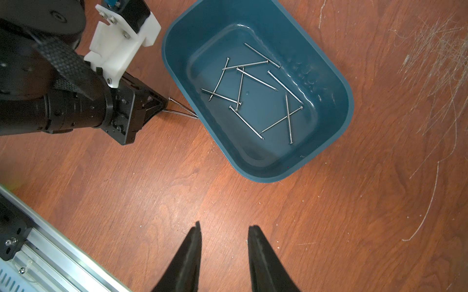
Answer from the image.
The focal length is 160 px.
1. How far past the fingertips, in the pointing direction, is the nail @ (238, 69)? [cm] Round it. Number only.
23
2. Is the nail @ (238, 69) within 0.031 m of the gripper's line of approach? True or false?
false
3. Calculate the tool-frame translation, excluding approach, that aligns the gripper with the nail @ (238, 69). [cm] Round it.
2 right, 7 up
